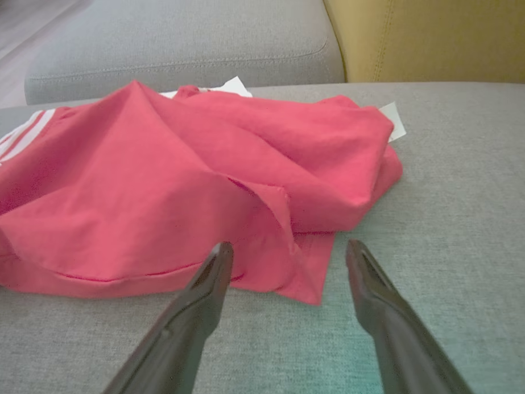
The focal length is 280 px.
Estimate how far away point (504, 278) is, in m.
0.149
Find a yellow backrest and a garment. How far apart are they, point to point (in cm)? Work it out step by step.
Yellow backrest: pixel (412, 40), depth ≈ 35.6 cm
Garment: pixel (88, 211), depth ≈ 14.1 cm
Gap across the image ≈ 35.3 cm
Depth gap = 35.6 - 14.1 = 21.5 cm
Total distance = √(gap across the image² + depth gap²) = √(35.3² + 21.5²) = 41.3 cm
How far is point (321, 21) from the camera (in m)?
0.486
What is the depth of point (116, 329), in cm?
13.9
